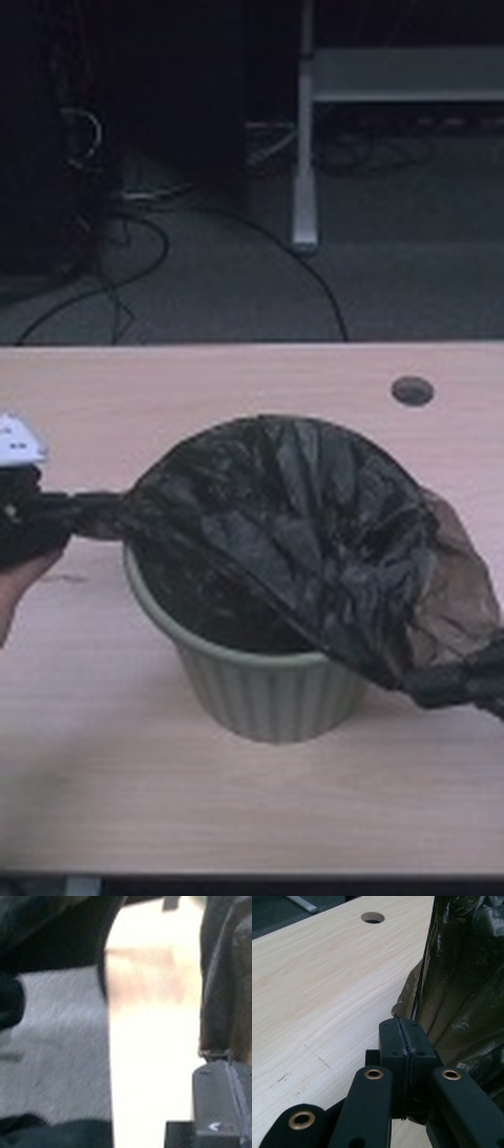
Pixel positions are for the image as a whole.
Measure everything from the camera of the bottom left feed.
Prompt: Do you think the point at (82, 1134) or the point at (77, 1004) is closer to the camera?
Response: point at (82, 1134)

Prompt: Give me the depth of the point at (16, 1078). (in mm) Leave out the unit.
Response: 1375

Prompt: Any idea how far the point at (62, 1017) is from the point at (77, 1004) in mm? Leave out the unit.
Response: 70

Prompt: The point at (5, 1132) closer than 200 mm to the lens?
Response: no

Prompt: How far away does the point at (62, 1017) sit from the point where this was shot in mm? Leave out the unit.
Response: 1554

Prompt: From this vantage point, how far off is the point at (5, 1141) in mm? Leave out the unit.
Response: 429

Prompt: How far is the point at (170, 1102) located from the point at (82, 1134) in mm? Leave out the unit.
Response: 126

Prompt: What depth does the camera see the point at (170, 1102) at in mm? Leave out the unit.
Response: 318

